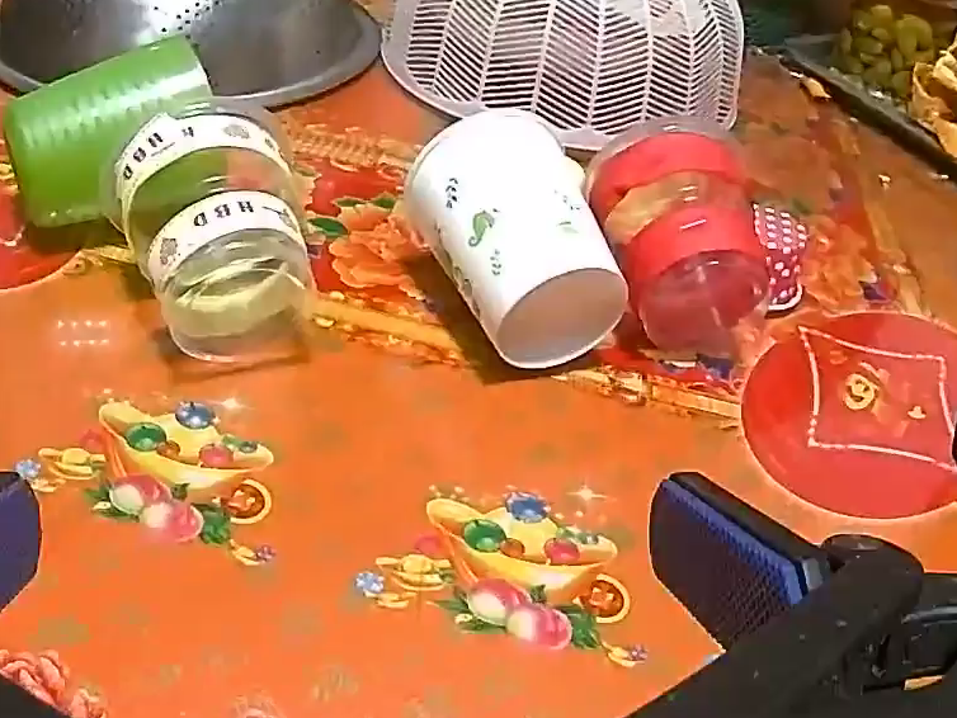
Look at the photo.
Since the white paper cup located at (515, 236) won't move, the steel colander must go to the right in the image to meet it.
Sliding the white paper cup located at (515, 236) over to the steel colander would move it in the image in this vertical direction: up.
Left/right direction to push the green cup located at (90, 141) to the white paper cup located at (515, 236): right.
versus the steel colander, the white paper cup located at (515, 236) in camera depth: closer
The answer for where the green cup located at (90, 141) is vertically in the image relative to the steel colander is down.
